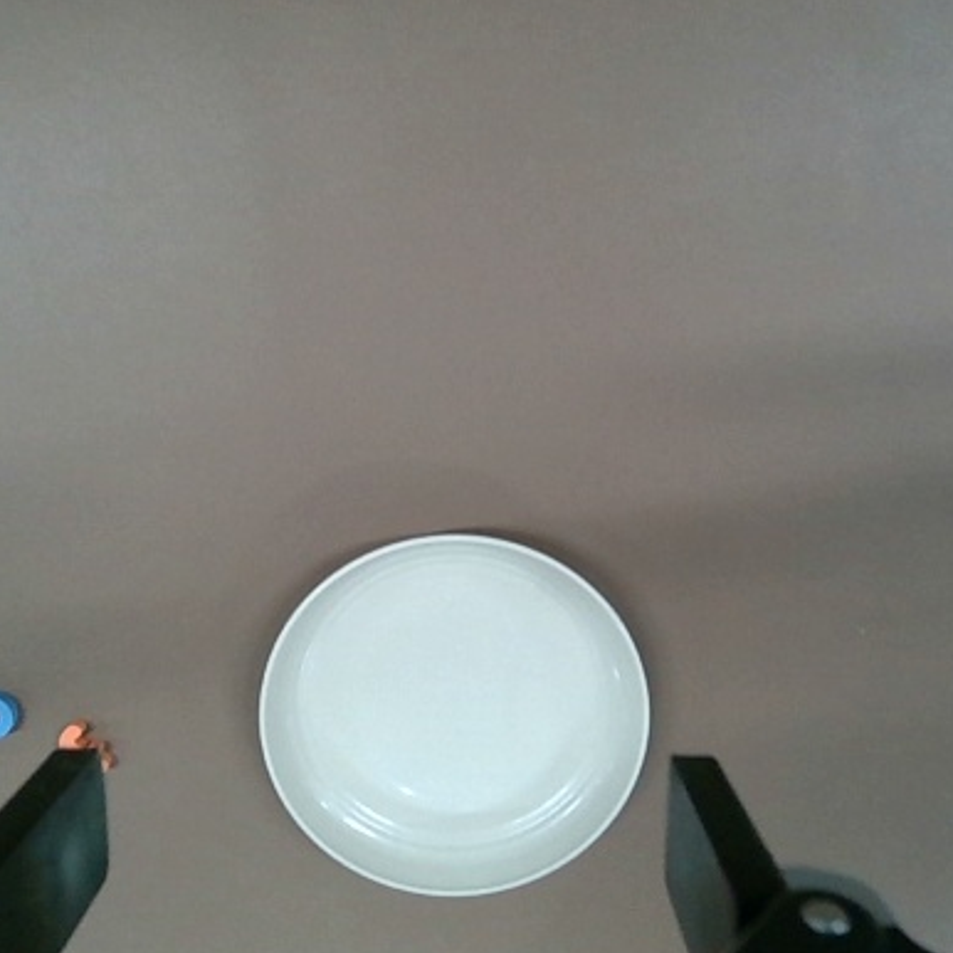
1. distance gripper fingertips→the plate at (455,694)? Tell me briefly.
The fingertips are 0.351 m from the plate.
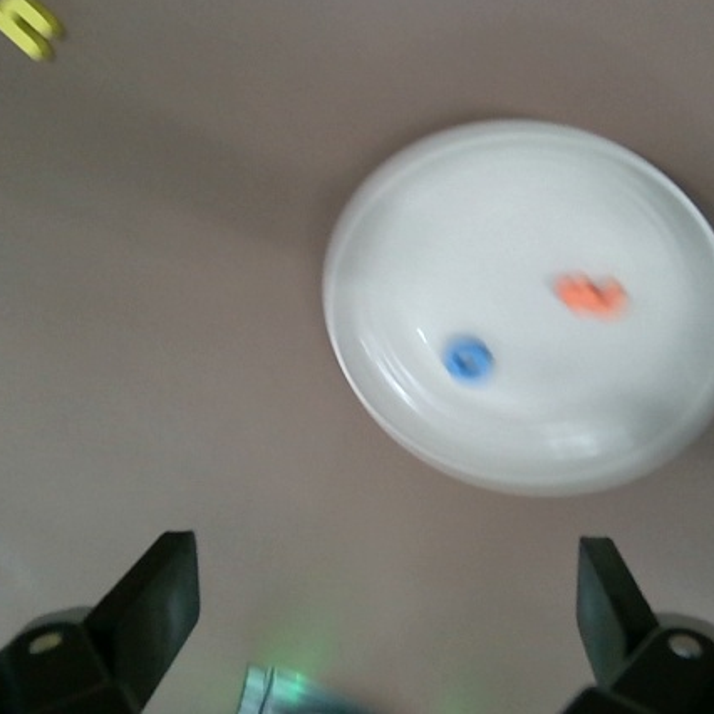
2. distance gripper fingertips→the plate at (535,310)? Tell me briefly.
The fingertips are 0.192 m from the plate.
